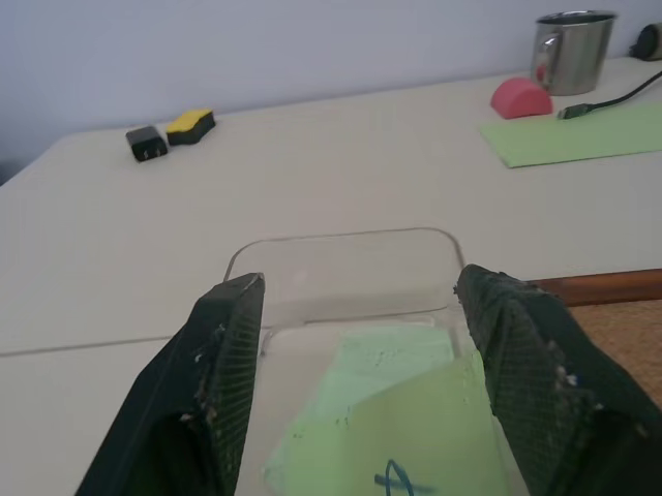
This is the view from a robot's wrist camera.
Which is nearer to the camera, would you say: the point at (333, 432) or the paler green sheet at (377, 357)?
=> point at (333, 432)
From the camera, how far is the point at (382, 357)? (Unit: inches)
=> 8.9
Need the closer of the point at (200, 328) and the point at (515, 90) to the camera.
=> point at (200, 328)
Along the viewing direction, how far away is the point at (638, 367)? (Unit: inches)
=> 7.9
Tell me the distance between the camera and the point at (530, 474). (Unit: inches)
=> 2.8
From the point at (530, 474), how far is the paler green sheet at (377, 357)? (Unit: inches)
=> 6.2
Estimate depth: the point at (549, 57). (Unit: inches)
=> 21.7
